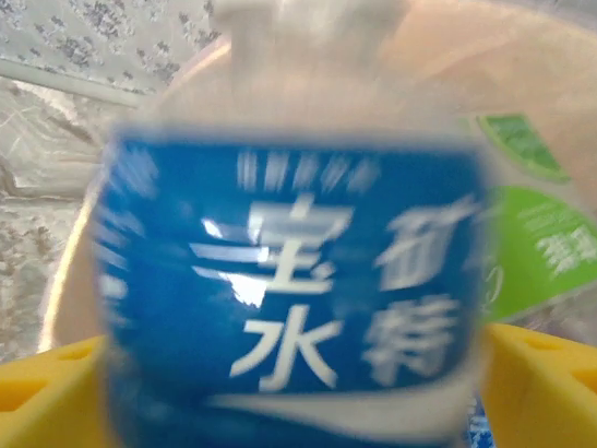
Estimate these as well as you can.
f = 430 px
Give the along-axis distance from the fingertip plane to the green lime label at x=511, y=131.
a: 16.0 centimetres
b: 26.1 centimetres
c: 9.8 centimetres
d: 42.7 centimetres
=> c
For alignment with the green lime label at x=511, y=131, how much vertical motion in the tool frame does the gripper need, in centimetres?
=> up by 1.8 centimetres
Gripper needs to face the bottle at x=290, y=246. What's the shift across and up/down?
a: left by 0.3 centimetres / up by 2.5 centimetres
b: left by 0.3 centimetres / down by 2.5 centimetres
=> a
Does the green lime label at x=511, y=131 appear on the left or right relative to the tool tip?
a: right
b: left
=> a
